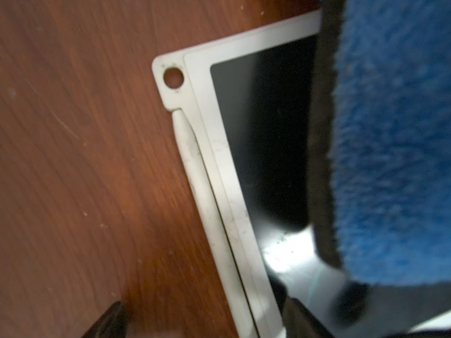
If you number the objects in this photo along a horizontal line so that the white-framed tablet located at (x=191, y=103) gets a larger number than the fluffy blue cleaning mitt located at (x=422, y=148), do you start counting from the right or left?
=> right
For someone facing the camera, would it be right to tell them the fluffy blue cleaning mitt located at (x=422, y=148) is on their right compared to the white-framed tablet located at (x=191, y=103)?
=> no
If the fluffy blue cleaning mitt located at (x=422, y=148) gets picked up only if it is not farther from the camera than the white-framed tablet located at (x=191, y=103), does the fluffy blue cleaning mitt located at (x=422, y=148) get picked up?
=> yes
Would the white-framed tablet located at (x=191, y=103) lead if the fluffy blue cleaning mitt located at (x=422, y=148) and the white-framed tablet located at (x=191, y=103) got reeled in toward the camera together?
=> no
